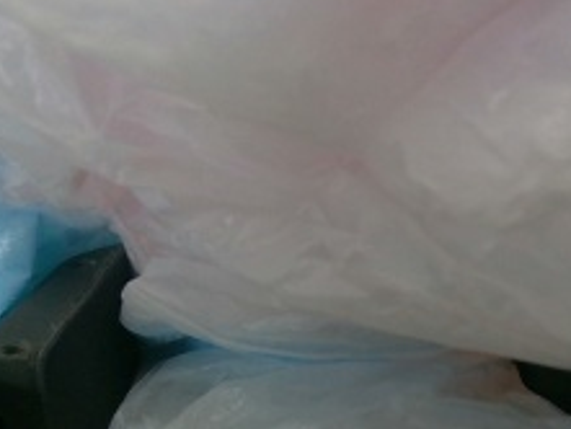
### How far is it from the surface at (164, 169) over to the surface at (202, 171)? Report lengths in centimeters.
0.6

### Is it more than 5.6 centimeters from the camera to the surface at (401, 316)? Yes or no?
yes

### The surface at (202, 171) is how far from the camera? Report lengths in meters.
0.077

